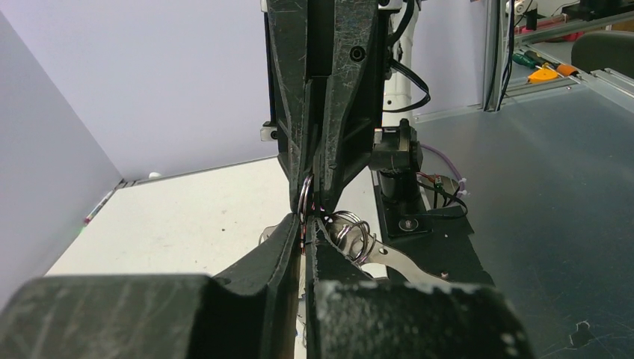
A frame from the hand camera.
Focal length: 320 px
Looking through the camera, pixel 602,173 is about 0.519m away.
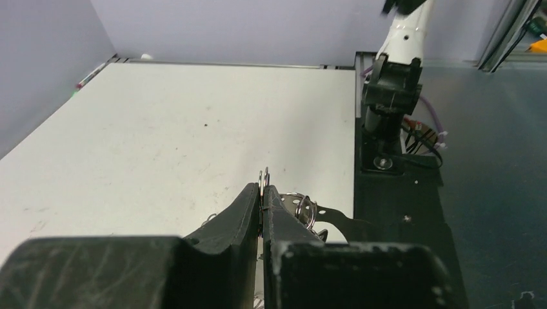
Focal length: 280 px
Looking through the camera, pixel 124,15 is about 0.787m away.
